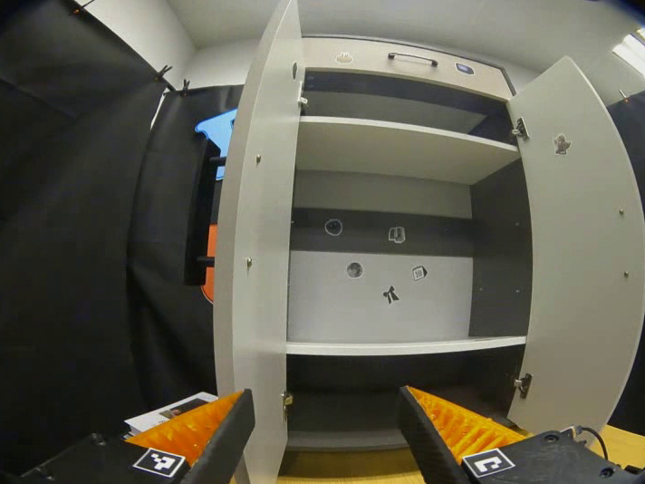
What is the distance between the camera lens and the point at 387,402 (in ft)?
1.723

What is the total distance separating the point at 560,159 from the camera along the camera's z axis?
0.350 meters

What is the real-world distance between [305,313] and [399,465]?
17.84 inches

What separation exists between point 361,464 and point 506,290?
0.513 meters

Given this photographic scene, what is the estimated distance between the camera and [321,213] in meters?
0.681

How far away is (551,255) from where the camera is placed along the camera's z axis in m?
0.381

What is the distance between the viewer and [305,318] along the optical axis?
0.656 meters

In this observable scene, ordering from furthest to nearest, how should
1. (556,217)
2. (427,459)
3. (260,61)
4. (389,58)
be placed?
1. (389,58)
2. (556,217)
3. (260,61)
4. (427,459)

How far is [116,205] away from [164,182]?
0.620 ft

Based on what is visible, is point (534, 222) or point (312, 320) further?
point (312, 320)

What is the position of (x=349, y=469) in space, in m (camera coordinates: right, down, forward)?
(0.047, 0.505, 0.401)

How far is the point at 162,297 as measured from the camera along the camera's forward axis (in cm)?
78.5

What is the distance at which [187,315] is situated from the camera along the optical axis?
0.792m

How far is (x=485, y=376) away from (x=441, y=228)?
1.387ft

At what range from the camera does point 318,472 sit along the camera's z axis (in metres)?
0.391

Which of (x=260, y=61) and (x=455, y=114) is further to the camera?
(x=455, y=114)

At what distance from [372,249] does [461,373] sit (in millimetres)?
434

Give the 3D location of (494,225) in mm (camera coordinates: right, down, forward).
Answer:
(391, -51, 579)

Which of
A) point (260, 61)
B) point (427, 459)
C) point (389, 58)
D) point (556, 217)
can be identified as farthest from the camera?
point (389, 58)

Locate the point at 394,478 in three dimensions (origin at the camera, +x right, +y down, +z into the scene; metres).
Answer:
(0.133, 0.511, 0.363)

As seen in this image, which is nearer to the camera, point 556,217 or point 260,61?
point 260,61

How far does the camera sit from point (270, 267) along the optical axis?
29.8cm

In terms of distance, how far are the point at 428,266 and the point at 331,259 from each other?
0.240 metres
